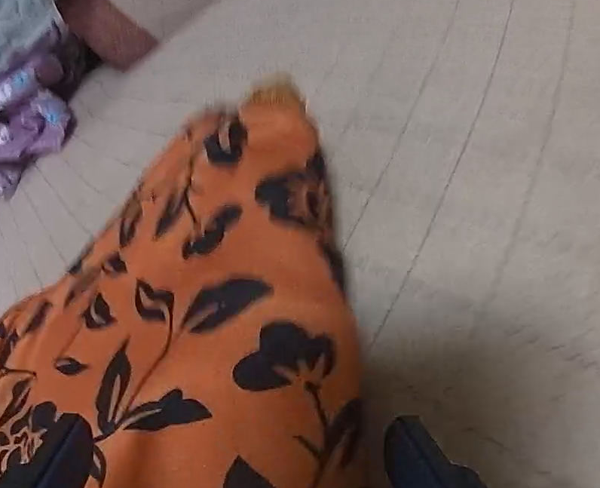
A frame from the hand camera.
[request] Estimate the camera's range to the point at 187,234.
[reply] It's about 183 mm away.
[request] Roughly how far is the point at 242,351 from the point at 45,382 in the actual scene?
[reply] 114 mm or so.
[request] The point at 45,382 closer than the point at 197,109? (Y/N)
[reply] Y
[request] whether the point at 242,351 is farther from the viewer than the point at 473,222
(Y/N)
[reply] N
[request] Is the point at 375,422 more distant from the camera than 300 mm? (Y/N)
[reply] N
